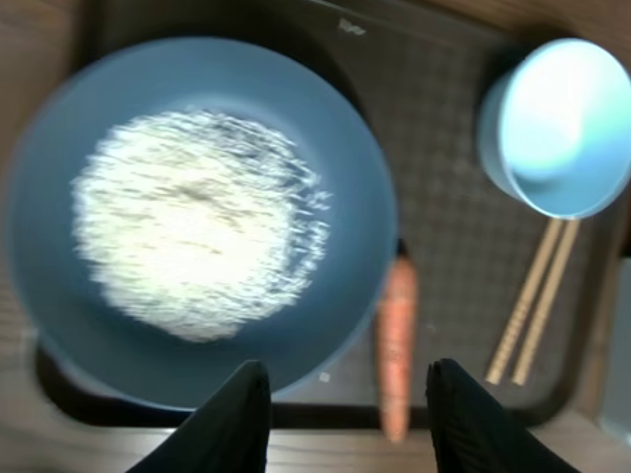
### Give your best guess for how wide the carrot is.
Roughly 2.5 centimeters

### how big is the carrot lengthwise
Roughly 13.2 centimeters

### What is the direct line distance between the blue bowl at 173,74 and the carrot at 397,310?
Roughly 20.2 centimeters

